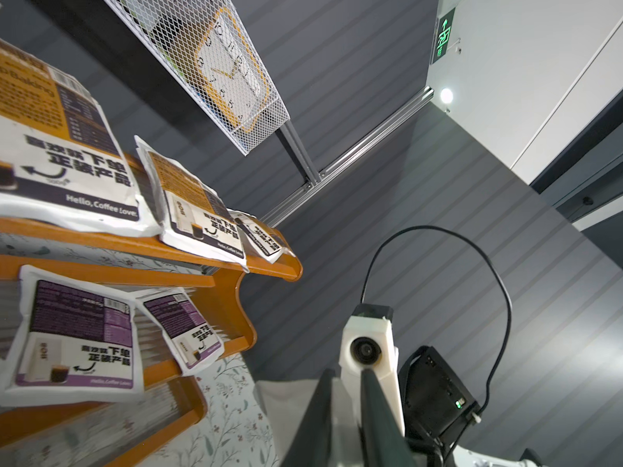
(1) What is the projected distance from the fingertips to the white bag located at (73, 360) along the approach direction in millimetres? Roughly is fine.
Solution: Around 81 mm.
(2) Sideways distance, fingertips to the white bag located at (73, 360) in millimetres? Roughly is fine.
Solution: 219 mm to the left.
